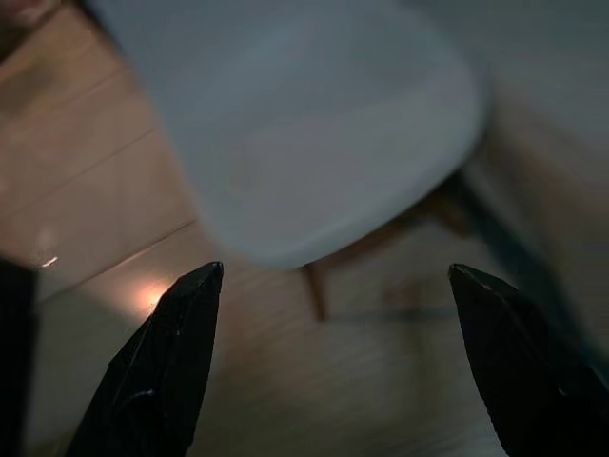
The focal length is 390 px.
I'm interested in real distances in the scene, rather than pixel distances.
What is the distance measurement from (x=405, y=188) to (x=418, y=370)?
482mm

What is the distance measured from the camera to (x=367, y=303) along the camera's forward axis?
822 millimetres

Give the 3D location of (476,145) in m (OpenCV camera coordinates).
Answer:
(0.183, -0.085, 0.412)

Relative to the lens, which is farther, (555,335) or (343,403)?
(343,403)

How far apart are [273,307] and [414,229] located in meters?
0.366

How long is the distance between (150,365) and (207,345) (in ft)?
0.078

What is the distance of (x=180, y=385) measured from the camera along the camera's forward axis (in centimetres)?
7.6

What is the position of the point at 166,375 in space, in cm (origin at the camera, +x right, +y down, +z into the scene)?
(-2.5, 2.8, 7.0)

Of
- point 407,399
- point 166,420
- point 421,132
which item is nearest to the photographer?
point 166,420

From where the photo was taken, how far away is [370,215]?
0.424 metres

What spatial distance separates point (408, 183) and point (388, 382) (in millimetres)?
502

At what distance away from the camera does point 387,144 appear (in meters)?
0.431

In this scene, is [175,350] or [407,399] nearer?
[175,350]

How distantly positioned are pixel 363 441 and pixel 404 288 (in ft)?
1.024

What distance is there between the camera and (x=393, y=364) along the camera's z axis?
0.769 metres

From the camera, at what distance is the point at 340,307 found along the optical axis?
33.07 inches

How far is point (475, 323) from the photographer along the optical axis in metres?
0.093

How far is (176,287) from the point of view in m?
0.092

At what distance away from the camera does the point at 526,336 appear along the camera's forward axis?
0.076 meters

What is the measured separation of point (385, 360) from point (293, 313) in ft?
0.736

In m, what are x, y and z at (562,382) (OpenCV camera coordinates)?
(0.046, 0.028, 0.068)

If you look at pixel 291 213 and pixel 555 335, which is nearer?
pixel 555 335

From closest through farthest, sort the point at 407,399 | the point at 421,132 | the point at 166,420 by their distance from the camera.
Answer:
the point at 166,420
the point at 421,132
the point at 407,399
